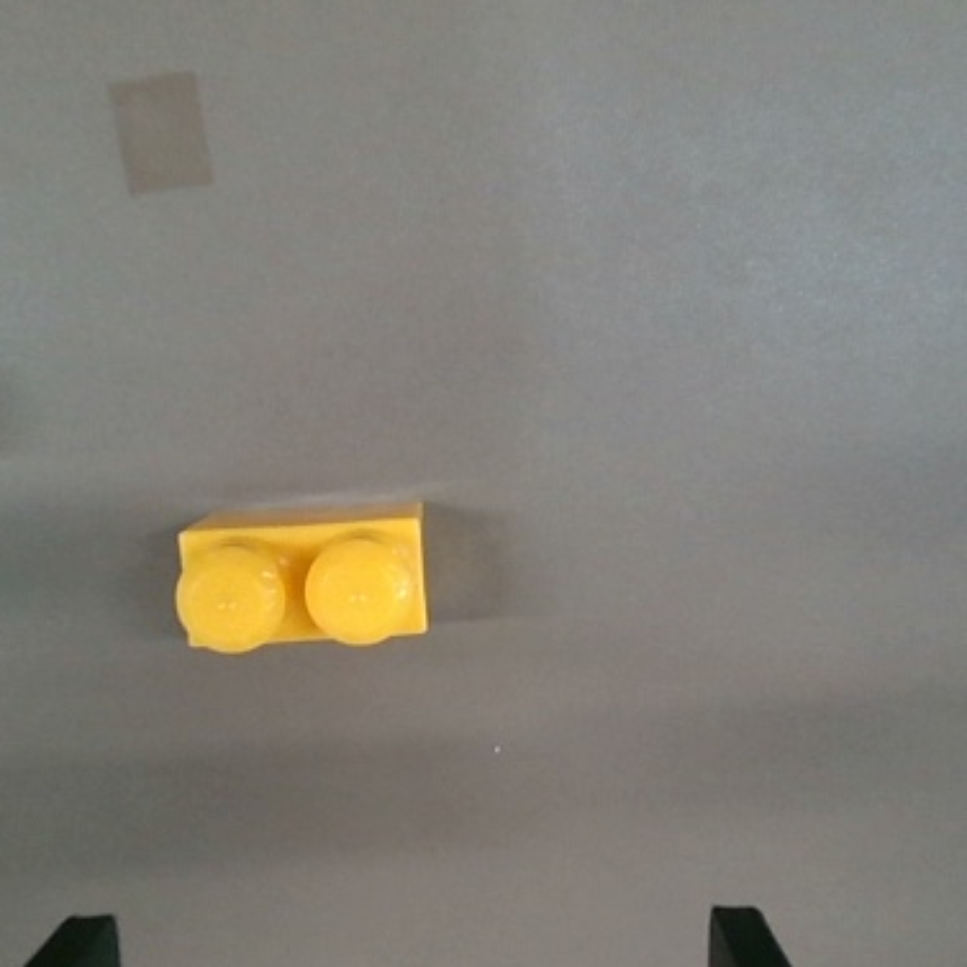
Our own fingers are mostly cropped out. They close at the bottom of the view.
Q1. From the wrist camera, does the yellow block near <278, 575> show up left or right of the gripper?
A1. Left.

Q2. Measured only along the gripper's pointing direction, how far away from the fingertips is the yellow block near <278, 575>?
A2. 3.3 in.

